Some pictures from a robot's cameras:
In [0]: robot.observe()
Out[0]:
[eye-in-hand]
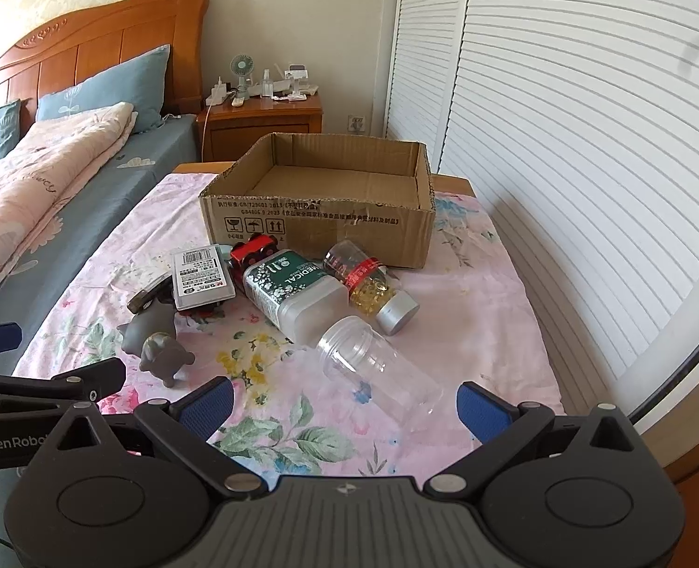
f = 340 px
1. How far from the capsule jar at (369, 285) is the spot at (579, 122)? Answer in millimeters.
410
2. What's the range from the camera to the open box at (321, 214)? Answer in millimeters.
346
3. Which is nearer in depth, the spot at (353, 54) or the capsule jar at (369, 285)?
capsule jar at (369, 285)
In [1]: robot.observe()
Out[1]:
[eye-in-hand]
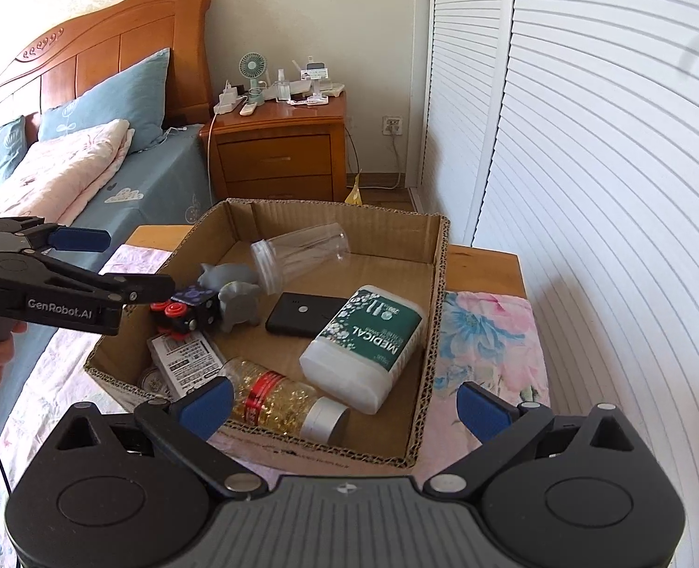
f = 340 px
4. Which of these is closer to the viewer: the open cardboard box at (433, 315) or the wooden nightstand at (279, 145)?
open cardboard box
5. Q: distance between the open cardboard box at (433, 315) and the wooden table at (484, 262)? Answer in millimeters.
190
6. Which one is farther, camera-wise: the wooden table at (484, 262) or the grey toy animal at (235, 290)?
wooden table
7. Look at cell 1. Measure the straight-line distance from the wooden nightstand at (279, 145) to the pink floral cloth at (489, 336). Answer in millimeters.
950
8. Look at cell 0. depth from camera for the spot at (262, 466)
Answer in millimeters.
215
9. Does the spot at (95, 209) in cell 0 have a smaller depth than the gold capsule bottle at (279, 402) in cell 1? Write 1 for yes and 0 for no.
0
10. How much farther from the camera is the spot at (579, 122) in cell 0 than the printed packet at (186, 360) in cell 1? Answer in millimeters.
125
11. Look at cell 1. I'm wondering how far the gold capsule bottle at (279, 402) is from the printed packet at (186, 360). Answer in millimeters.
106
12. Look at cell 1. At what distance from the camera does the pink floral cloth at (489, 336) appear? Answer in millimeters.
309
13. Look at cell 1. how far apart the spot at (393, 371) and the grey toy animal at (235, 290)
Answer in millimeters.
146
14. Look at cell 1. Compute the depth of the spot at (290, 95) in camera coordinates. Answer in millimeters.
1142
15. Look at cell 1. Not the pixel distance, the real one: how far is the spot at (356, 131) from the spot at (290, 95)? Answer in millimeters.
359
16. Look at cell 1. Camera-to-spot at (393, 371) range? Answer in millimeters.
228
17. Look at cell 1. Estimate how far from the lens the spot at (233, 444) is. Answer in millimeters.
203
